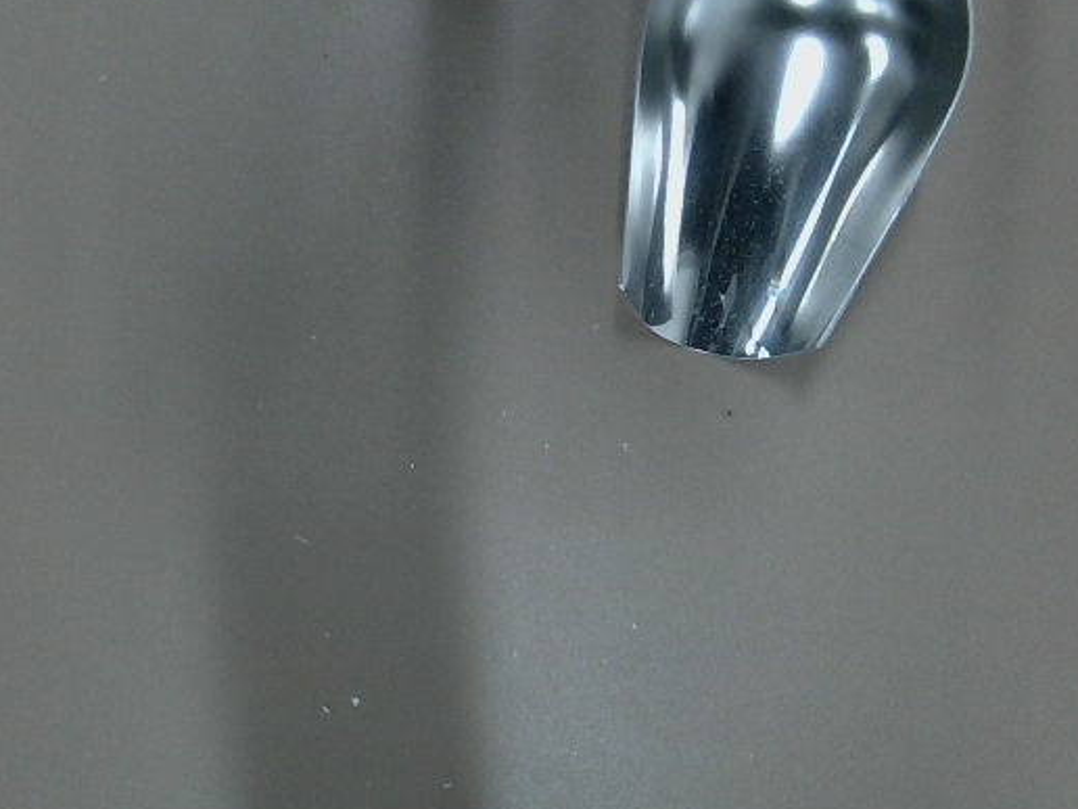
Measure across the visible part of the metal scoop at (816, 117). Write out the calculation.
Actual span ≈ 9.3 cm
Edges: (638, 89), (937, 137)
Span in pixels = √((937 − 638)² + (137 − 89)²) = 303 px
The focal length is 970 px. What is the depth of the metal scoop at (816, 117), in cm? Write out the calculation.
Distance = focal length × actual span ÷ span in pixels = 970 × 9.3 ÷ 303 = 29.8 cm
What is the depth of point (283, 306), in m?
0.339
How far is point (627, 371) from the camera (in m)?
0.337
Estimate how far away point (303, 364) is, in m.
0.340
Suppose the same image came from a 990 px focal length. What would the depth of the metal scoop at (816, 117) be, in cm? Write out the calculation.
Distance = focal length × actual span ÷ span in pixels = 990 × 9.3 ÷ 303 = 30.4 cm
